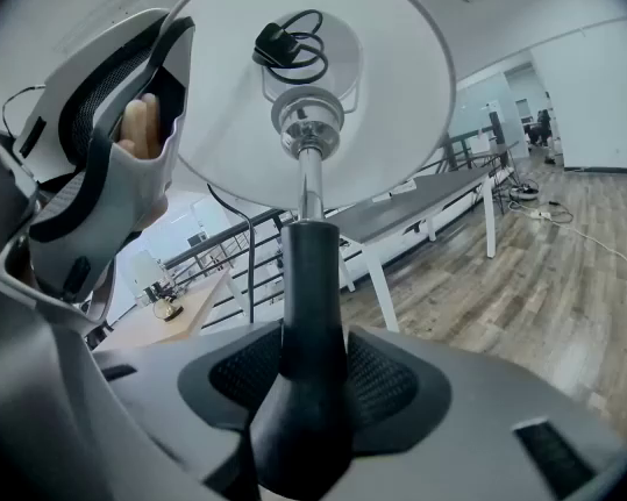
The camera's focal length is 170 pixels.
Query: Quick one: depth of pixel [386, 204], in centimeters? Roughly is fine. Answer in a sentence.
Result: From the lens, pixel [386, 204] is about 111 cm away.
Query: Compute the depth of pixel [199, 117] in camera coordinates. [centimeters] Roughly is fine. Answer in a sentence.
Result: The camera sees pixel [199, 117] at a depth of 11 cm.
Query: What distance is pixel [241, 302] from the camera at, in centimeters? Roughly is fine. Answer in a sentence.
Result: The camera sees pixel [241, 302] at a depth of 138 cm.
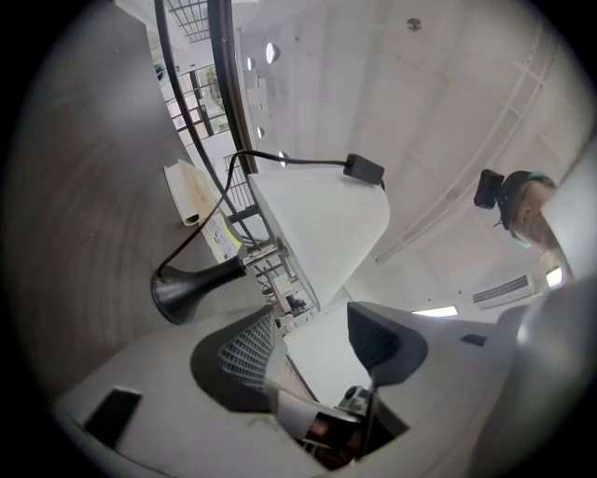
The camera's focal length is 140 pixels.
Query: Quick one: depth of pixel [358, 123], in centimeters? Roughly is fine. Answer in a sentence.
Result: From the lens, pixel [358, 123] is about 263 cm away.
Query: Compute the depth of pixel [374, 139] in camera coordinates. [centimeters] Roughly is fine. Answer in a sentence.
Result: The camera sees pixel [374, 139] at a depth of 250 cm.
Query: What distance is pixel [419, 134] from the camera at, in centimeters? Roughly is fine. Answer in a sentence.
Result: The camera sees pixel [419, 134] at a depth of 165 cm.
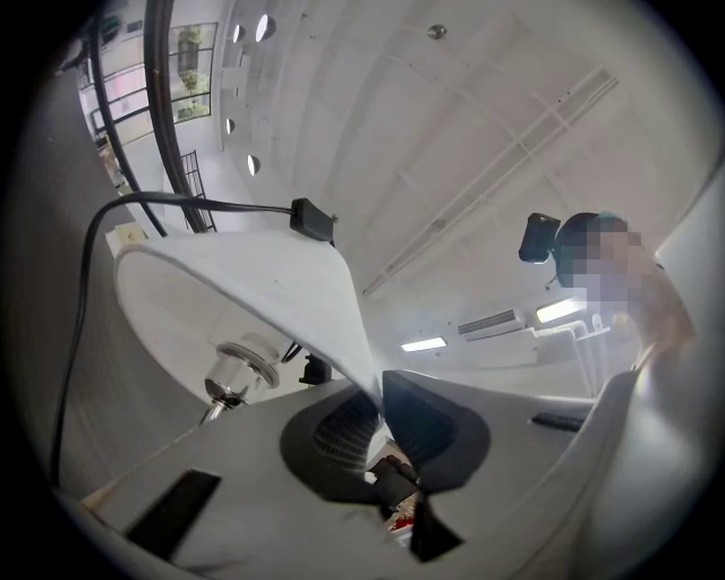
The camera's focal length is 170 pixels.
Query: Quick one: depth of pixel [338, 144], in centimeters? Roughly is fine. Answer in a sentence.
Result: From the lens, pixel [338, 144] is about 288 cm away.
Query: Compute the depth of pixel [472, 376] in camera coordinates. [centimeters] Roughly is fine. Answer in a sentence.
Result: The camera sees pixel [472, 376] at a depth of 274 cm.
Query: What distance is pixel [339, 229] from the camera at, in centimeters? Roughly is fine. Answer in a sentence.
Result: The camera sees pixel [339, 229] at a depth of 413 cm.
